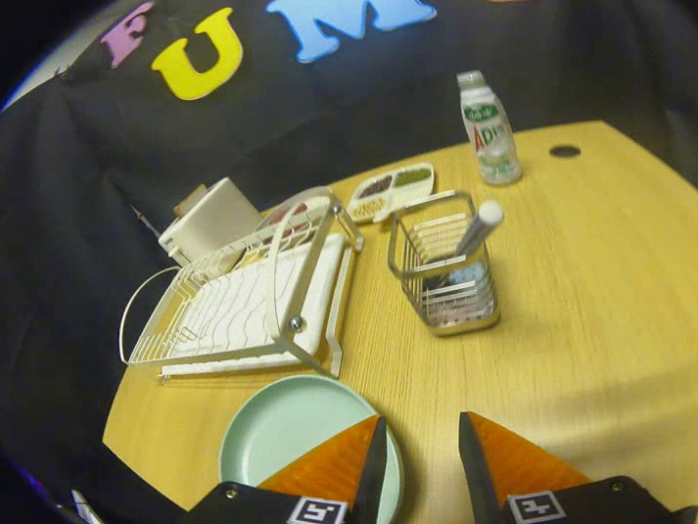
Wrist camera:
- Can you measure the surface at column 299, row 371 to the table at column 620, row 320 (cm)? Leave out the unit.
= 31.9
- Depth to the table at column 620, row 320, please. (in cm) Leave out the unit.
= 18.6
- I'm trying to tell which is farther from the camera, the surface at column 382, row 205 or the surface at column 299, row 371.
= surface at column 382, row 205
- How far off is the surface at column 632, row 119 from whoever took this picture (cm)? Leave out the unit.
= 49.5
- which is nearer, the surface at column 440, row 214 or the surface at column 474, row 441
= surface at column 474, row 441
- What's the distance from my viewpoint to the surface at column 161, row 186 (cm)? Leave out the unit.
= 91.3
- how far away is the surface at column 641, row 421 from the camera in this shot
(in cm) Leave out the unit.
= 11.7
